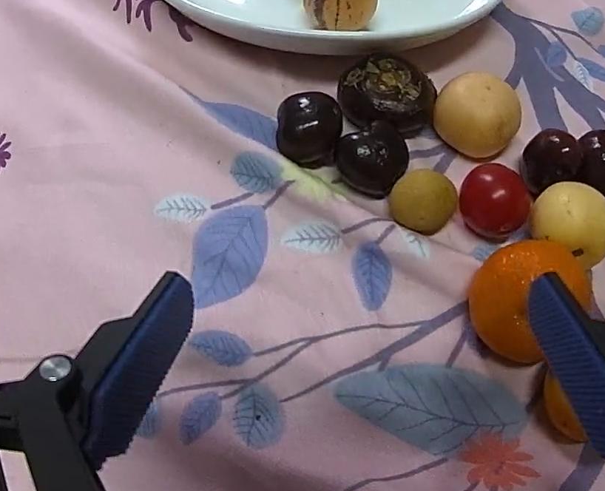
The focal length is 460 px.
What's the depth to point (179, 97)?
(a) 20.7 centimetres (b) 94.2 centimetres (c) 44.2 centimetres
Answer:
a
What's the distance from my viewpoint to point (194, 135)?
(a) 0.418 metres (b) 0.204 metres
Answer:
b
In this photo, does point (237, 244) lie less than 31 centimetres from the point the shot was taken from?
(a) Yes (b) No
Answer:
a
